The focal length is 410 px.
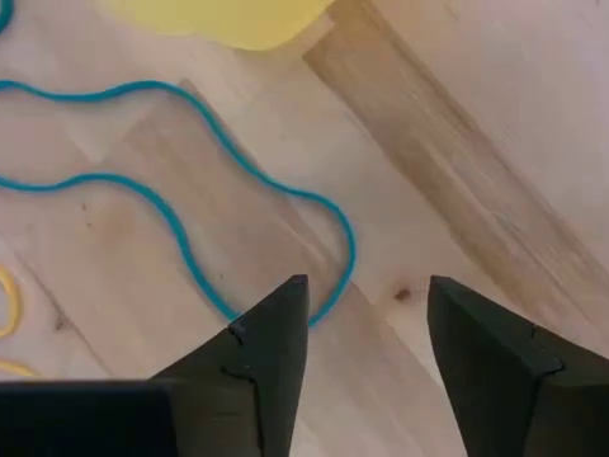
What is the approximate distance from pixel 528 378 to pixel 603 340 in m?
0.073

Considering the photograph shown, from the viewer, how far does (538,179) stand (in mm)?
109

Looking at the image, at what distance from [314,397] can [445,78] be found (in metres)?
0.105

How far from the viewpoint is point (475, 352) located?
0.077 meters

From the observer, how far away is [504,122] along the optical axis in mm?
109

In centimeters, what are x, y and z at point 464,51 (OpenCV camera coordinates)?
(4.4, -4.8, 10.9)

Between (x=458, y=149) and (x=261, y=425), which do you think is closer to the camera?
(x=261, y=425)

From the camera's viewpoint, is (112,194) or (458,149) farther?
(112,194)

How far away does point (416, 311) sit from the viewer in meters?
0.122

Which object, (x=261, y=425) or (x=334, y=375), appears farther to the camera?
(x=334, y=375)

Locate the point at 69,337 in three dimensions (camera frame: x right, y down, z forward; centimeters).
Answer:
(-8.2, 3.8, 15.1)

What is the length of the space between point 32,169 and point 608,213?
17.9cm

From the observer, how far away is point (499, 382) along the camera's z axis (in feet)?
0.224

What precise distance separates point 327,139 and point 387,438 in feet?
0.313

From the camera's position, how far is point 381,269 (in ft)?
0.401

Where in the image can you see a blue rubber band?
(161, 202)

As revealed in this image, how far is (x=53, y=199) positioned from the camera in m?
0.145

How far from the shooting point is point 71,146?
14.0 centimetres
